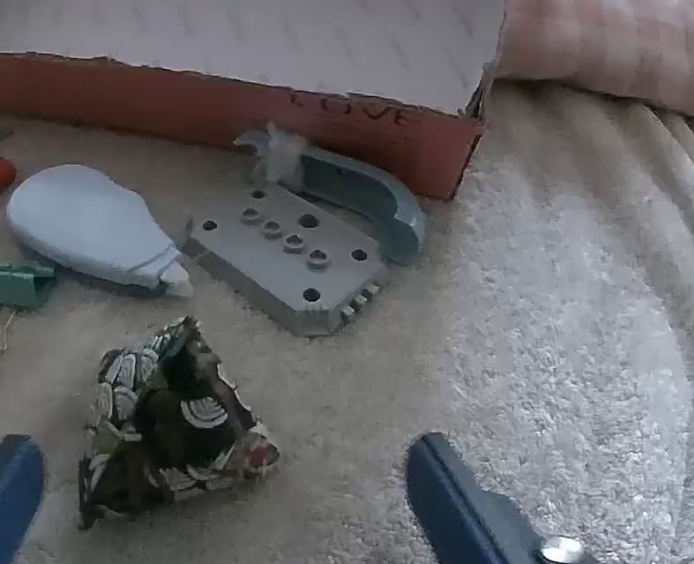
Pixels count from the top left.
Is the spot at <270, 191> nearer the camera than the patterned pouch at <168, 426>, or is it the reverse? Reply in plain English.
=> In this photo, of the spot at <270, 191> and the patterned pouch at <168, 426>, the one closer to the camera is the patterned pouch at <168, 426>.
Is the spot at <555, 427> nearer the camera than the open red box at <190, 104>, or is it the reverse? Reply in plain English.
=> In this photo, of the spot at <555, 427> and the open red box at <190, 104>, the one closer to the camera is the spot at <555, 427>.
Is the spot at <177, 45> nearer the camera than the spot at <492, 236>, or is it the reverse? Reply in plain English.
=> In this photo, of the spot at <177, 45> and the spot at <492, 236>, the one closer to the camera is the spot at <492, 236>.
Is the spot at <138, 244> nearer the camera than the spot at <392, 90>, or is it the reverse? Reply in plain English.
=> In this photo, of the spot at <138, 244> and the spot at <392, 90>, the one closer to the camera is the spot at <138, 244>.
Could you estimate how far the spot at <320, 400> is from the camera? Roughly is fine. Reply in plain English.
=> Looking through the camera, the spot at <320, 400> is about 6 in away.
